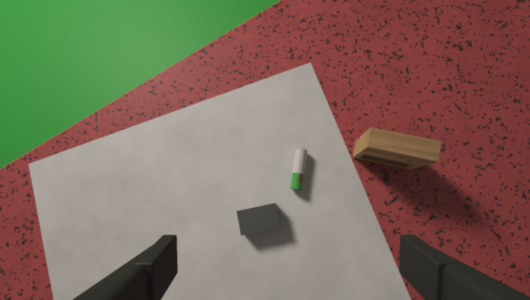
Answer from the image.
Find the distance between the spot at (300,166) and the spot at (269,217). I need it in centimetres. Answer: 7.0 centimeters.
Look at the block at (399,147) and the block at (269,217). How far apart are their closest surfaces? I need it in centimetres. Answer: 11.2 centimeters.
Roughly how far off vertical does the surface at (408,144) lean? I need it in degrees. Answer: 90°.
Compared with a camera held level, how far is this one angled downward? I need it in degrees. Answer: 79°.
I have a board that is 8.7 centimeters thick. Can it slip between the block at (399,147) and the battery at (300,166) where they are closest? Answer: No.
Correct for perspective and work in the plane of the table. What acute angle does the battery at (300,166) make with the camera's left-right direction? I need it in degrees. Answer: 81°.
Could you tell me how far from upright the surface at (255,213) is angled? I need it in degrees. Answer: 90°.
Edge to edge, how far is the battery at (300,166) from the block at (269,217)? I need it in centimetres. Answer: 2.5 centimeters.
